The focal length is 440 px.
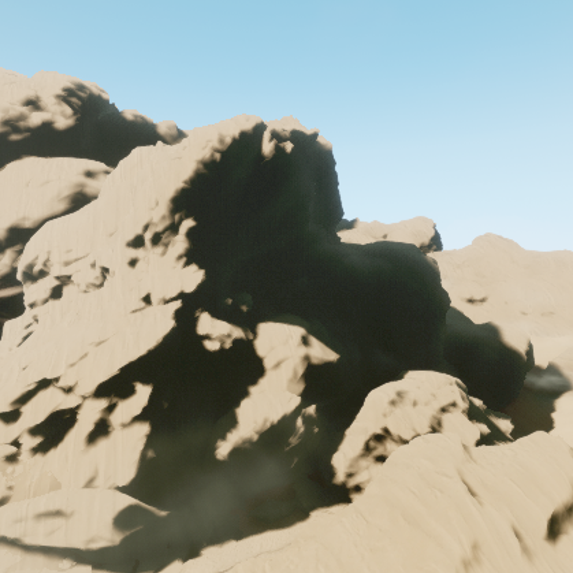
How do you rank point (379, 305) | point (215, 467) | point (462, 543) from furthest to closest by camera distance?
point (379, 305) → point (215, 467) → point (462, 543)

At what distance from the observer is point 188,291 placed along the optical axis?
159 feet

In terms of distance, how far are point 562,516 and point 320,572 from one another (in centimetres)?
1445

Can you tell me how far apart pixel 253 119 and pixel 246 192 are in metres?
9.26

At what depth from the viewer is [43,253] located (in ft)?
207

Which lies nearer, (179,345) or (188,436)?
(188,436)

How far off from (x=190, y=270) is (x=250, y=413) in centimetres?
1705

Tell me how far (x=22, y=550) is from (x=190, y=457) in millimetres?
14189

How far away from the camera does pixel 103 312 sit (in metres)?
51.3

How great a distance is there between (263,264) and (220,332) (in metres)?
13.9

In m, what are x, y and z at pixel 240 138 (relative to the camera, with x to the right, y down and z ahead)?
(-5.27, -17.24, 50.83)

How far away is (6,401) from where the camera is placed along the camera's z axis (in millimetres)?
44736

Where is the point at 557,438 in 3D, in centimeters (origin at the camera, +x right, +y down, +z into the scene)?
(1920, 1071, 2983)

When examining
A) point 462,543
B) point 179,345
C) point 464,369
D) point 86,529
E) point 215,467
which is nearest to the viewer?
point 462,543

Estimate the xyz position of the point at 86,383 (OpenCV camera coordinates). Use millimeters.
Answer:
(-18145, 8797, 42315)

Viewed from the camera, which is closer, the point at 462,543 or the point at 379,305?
the point at 462,543

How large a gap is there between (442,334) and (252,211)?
35356mm

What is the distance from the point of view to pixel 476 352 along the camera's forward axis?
227 feet

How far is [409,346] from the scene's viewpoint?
197ft

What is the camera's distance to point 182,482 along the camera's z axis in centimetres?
4250

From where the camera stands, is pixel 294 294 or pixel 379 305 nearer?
pixel 294 294

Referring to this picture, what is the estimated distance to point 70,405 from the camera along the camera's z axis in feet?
141

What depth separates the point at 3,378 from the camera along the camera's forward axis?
50924mm
